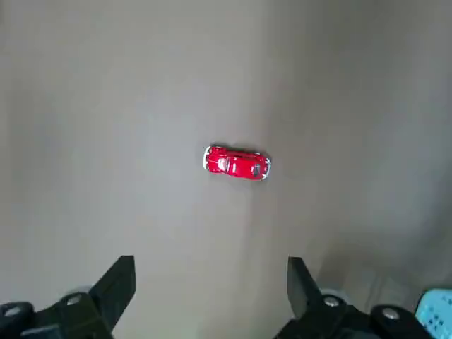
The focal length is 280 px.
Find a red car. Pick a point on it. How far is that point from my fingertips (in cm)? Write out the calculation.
Where the fingertips would meet: pixel (212, 262), depth ≈ 15.6 cm
Red car: pixel (247, 165), depth ≈ 46.5 cm
Ahead = object depth - fingertip depth = 46.5 - 15.6 = 30.9 cm
Right of the fingertips ≈ 4.3 cm
Down from the fingertips ≈ -6.4 cm
Distance = √(ahead² + right² + down²) = √(30.9² + 4.3² + (-6.4)²) = 31.8 cm
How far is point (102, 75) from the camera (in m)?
0.46
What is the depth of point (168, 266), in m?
0.56
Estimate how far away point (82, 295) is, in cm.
10.3
